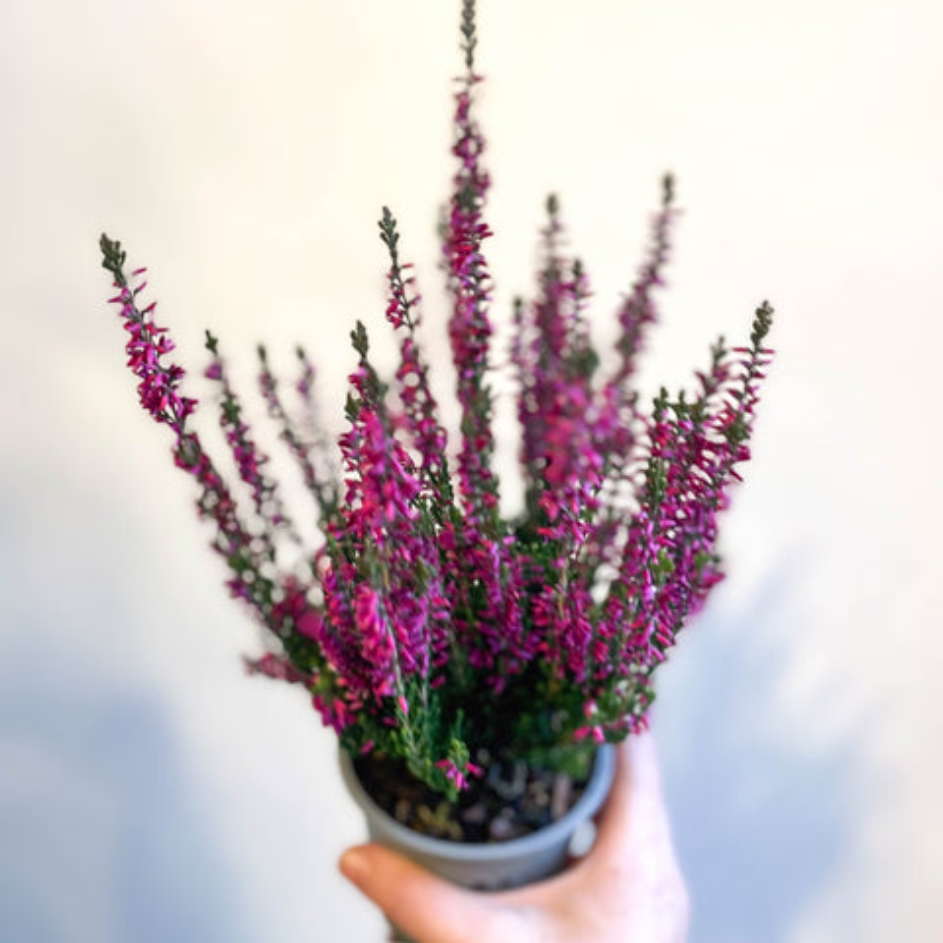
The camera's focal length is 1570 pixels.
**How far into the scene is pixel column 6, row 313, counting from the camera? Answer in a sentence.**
Measured from the camera, pixel column 6, row 313 is 75.5 cm away.

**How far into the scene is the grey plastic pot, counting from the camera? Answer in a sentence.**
Measured from the camera, the grey plastic pot is 60.0 cm away.

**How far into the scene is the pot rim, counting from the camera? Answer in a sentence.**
Measured from the camera, the pot rim is 60.2 cm away.

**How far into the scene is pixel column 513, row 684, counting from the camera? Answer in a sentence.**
Measured from the camera, pixel column 513, row 684 is 63.2 cm away.

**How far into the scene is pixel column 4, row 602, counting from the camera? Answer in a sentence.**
Measured from the camera, pixel column 4, row 602 is 80.3 cm away.

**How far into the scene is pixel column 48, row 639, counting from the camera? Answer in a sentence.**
Measured from the camera, pixel column 48, row 639 is 81.3 cm away.

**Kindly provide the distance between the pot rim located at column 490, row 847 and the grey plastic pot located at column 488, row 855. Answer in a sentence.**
The direct distance between the pot rim located at column 490, row 847 and the grey plastic pot located at column 488, row 855 works out to 0.3 cm.

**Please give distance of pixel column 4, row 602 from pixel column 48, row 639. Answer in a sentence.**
Pixel column 48, row 639 lies at a distance from pixel column 4, row 602 of about 3.0 cm.

